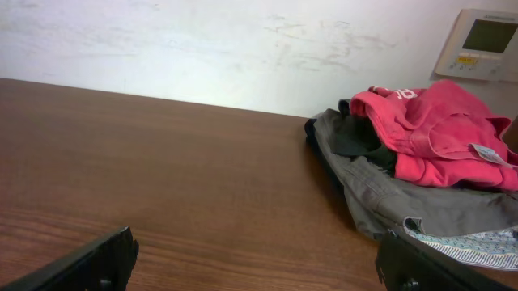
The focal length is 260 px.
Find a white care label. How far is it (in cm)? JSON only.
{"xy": [488, 153], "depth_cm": 31.7}
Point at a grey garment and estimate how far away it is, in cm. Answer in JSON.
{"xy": [450, 211], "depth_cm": 31.0}
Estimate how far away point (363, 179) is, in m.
0.328
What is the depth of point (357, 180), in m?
0.331
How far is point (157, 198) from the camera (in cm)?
34.8
